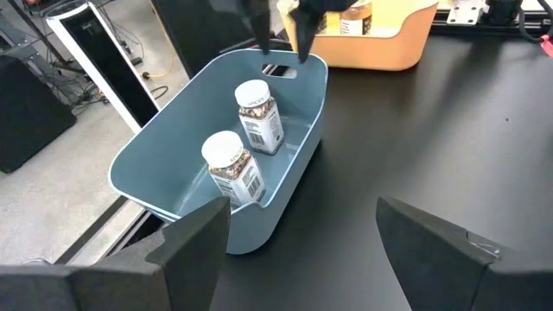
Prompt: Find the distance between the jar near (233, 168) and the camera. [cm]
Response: 31.5 cm.

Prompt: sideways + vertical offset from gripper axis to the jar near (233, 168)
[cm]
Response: Left: 6.2 cm and down: 6.2 cm.

